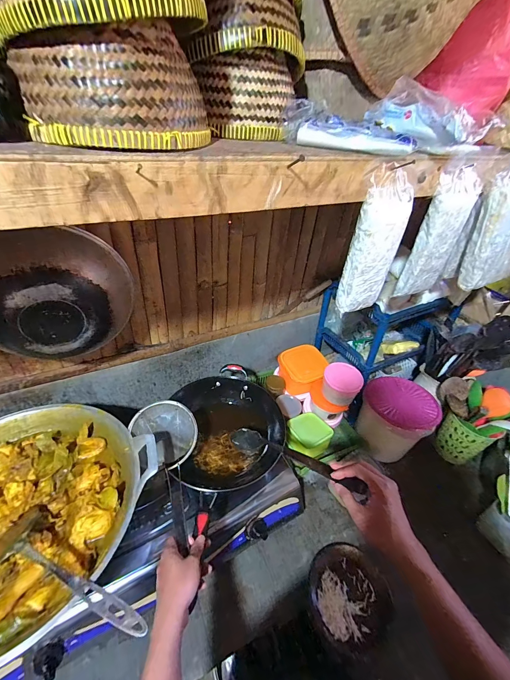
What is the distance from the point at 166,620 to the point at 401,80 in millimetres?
829

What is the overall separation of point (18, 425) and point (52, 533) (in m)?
0.27

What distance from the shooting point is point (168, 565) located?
1.511ft

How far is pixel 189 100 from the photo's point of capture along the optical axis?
0.29 metres

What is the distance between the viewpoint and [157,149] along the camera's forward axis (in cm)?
28.0

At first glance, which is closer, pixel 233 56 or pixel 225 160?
pixel 225 160

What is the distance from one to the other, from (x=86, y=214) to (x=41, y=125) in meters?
0.08

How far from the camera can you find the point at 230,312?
87.4 cm

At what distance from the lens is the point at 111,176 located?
0.28 meters

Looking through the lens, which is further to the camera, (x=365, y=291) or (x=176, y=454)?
(x=176, y=454)

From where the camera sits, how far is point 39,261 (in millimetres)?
469

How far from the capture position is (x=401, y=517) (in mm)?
405

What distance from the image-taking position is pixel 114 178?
27.9 centimetres

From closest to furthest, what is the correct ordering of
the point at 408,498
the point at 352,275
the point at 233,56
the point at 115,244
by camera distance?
the point at 233,56 < the point at 352,275 < the point at 115,244 < the point at 408,498

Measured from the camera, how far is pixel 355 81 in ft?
1.47

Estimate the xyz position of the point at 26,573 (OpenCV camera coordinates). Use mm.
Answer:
(-377, 386, 497)

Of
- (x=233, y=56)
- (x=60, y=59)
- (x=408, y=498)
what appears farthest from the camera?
(x=408, y=498)

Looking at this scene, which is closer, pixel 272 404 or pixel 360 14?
pixel 360 14

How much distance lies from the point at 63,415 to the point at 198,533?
434 millimetres

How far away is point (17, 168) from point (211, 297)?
0.57m

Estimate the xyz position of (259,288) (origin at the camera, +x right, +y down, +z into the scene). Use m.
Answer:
(0.014, -0.155, 0.867)

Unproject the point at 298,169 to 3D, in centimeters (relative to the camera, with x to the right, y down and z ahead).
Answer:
(5.4, -21.1, 35.7)

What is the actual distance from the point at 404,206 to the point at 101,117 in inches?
16.35
